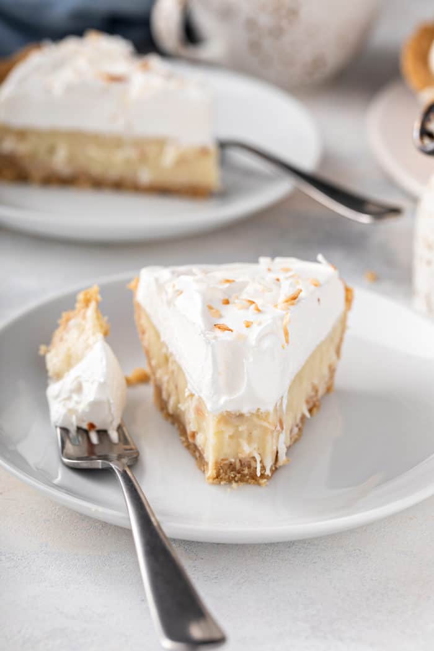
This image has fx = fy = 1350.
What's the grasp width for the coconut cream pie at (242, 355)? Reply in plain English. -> That'd be about 101 mm.
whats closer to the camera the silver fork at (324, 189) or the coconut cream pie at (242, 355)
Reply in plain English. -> Should be the coconut cream pie.
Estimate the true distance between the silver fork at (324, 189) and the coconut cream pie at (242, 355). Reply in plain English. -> Roughly 260 mm in a straight line.
